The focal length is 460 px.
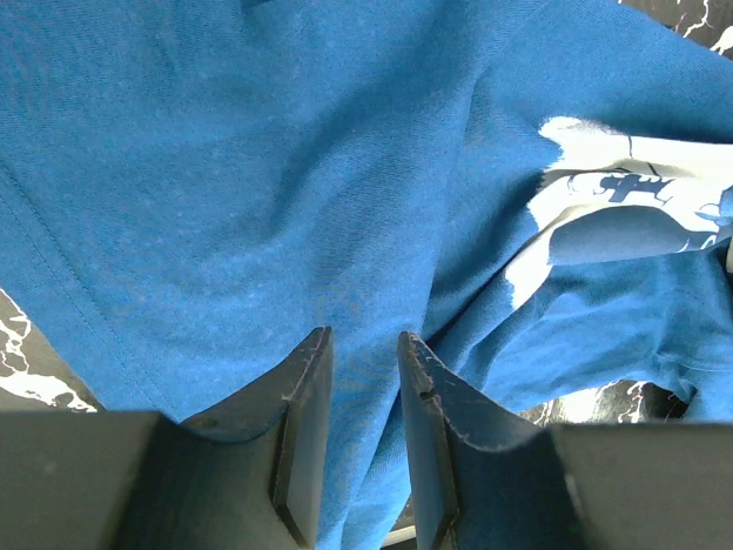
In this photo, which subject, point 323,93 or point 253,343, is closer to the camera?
point 323,93

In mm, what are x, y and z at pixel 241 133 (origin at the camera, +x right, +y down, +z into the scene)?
(-46, -52, 169)

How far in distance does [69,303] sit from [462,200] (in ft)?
0.553

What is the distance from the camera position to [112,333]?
0.631 feet

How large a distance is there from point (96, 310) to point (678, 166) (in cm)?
24.5

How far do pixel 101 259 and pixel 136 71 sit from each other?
72mm

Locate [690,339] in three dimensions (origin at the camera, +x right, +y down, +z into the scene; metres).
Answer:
(0.197, 0.039, 0.273)

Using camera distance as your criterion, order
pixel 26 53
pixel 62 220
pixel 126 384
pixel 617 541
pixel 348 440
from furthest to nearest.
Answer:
1. pixel 348 440
2. pixel 126 384
3. pixel 62 220
4. pixel 26 53
5. pixel 617 541

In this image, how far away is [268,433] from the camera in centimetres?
6.3

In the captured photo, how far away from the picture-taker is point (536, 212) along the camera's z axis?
0.658 ft

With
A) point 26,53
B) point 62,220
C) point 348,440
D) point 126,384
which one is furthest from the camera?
point 348,440

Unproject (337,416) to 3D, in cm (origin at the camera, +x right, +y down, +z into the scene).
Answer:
(-1.4, 7.1, 22.8)

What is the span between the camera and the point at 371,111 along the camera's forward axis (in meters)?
0.167

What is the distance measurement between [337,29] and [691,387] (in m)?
0.298

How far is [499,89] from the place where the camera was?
0.179 meters

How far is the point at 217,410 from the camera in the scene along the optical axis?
7.9 cm

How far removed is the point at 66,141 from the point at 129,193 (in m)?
0.025

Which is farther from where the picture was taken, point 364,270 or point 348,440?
point 348,440

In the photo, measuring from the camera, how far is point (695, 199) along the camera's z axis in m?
0.182

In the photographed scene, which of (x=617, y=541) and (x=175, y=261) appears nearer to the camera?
(x=617, y=541)

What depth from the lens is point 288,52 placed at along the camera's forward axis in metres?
0.157

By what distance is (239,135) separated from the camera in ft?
0.556

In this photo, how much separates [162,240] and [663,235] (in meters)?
0.214
